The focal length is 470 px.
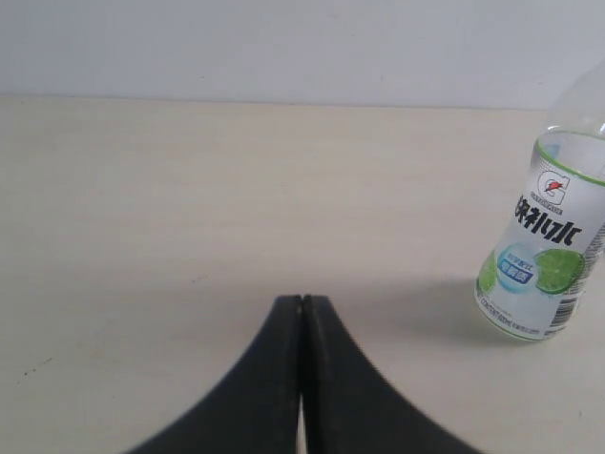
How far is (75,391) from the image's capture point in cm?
28.9

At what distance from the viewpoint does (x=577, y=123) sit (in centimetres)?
27.4

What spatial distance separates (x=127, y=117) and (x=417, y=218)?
0.380 m

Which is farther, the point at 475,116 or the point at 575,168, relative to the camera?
the point at 475,116

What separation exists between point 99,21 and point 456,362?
55.5cm

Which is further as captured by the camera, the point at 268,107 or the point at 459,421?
the point at 268,107

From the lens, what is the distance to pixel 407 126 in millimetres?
632

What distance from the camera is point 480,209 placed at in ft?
1.570

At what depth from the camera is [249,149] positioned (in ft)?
1.799

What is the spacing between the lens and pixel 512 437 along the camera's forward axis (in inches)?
11.26

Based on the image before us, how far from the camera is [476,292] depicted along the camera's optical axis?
372 mm

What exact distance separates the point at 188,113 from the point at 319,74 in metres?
0.188

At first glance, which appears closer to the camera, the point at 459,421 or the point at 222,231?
the point at 459,421

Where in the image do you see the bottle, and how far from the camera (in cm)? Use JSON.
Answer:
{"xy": [552, 256], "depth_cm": 30.9}

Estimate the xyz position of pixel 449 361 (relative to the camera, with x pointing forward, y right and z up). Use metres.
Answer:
(0.325, 0.100, -0.091)

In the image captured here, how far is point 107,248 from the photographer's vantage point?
391 millimetres

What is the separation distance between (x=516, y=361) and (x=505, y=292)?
47 millimetres

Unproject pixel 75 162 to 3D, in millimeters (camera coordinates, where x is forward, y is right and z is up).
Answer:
(494, -238, 68)
